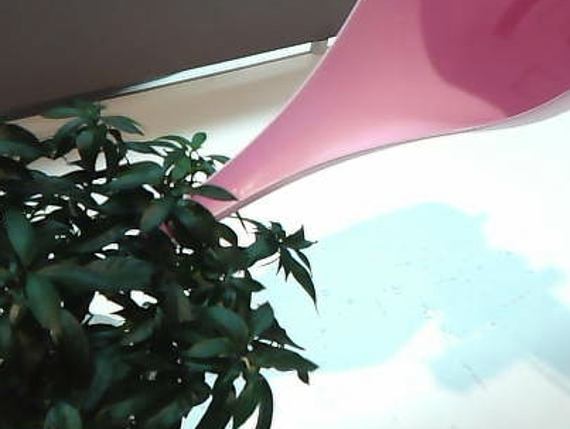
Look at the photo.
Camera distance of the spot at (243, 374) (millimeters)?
Depth: 252 mm.
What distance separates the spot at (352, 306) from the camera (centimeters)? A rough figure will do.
The depth is 61 cm.
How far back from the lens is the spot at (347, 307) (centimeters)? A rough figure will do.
Roughly 61 cm from the viewpoint.
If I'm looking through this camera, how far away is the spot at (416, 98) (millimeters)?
367 mm, roughly.
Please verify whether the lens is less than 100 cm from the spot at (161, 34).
yes
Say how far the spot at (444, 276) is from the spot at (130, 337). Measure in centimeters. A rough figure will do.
Straight line: 45 cm.
